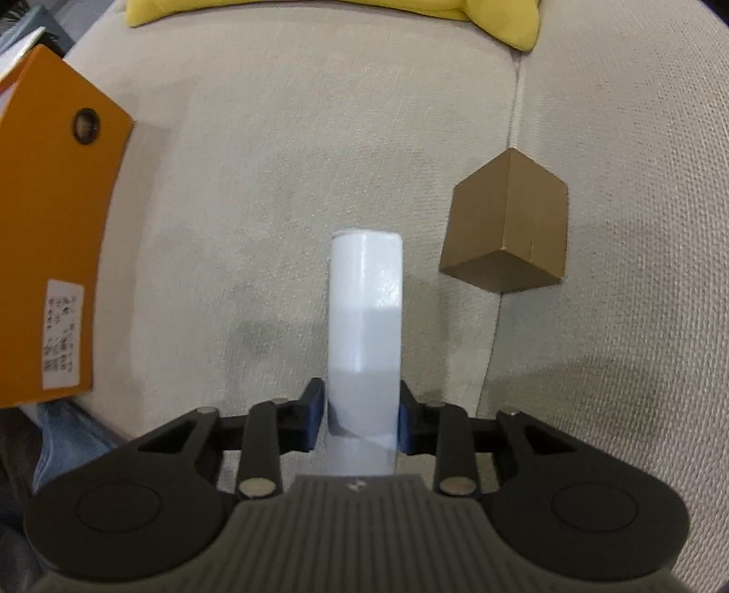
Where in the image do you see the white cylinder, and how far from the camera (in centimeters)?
(364,319), 12.4 centimeters

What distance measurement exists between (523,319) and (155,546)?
181 mm

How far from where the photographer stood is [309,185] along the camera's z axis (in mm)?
209

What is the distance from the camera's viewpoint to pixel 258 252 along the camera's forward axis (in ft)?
0.670

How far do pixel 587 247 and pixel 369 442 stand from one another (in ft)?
0.416

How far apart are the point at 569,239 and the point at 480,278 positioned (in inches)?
2.32

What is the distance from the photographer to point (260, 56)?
8.76 inches

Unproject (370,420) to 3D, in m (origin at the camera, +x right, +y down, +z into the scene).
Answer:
(0.001, 0.040, 0.122)

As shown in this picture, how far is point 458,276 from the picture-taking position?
20.0cm

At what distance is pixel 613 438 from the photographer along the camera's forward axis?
0.100 meters

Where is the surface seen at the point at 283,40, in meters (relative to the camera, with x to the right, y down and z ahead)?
(-0.072, -0.235, 0.225)

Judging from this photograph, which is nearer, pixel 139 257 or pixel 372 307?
pixel 372 307

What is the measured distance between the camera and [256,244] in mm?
205

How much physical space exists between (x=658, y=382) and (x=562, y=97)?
6.53 inches

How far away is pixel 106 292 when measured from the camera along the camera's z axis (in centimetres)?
20.0

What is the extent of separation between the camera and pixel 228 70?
22.1 centimetres

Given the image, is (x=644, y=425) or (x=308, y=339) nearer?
(x=644, y=425)

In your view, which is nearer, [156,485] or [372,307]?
[156,485]
